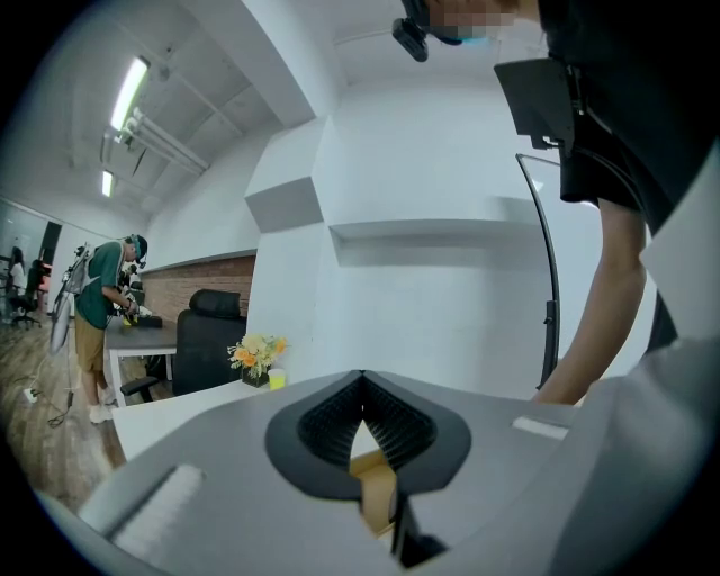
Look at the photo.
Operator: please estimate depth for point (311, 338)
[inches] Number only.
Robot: 25
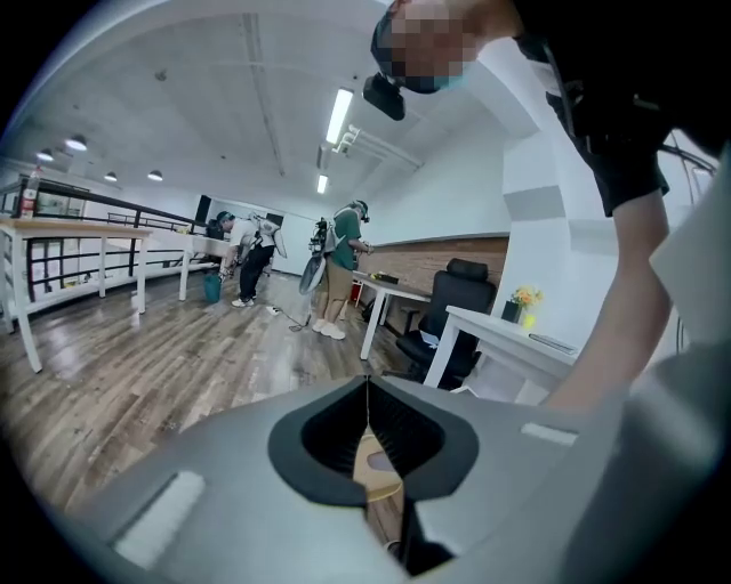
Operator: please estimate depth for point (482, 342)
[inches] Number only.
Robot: 24
